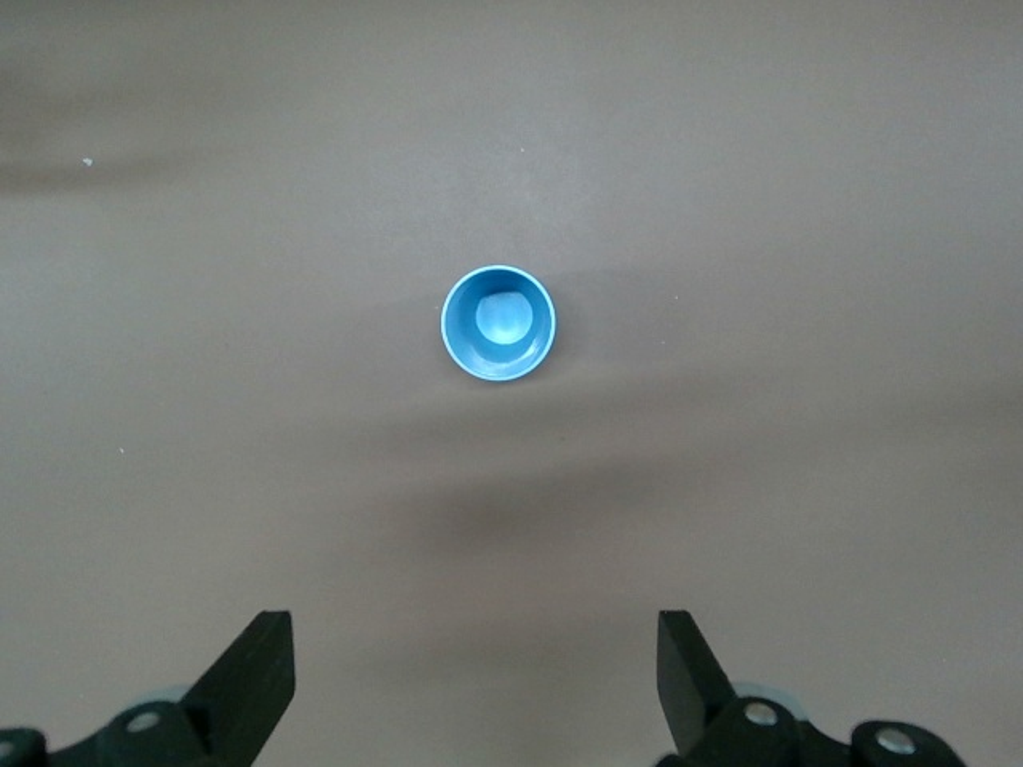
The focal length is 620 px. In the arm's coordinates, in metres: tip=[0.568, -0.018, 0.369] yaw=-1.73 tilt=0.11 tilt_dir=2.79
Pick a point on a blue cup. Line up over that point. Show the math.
Blue cup: at (499, 323)
Spot straight below the gripper: (513, 376)
Offset right in the image ≈ -0.012 m
Offset up in the image ≈ 0.047 m
Image right, in the arm's axes = (cos(yaw), sin(yaw)) = (cos(-1.73), sin(-1.73)) = (-0.159, -0.987)
Image up, in the arm's axes = (-sin(yaw), cos(yaw)) = (0.987, -0.159)
Move = offset right * image right + offset up * image up = -0.012 * (-0.159, -0.987) + 0.047 * (0.987, -0.159) = (0.048, 0.004) m
Goal = tip + move = (0.568, -0.018) + (0.048, 0.004) = (0.616, -0.014) m
Distance to move = sqrt(0.048^2 + 0.004^2) = 0.048 m
Lined up before the move (within 0.02 m)? 0.048 >= 0.02, so no
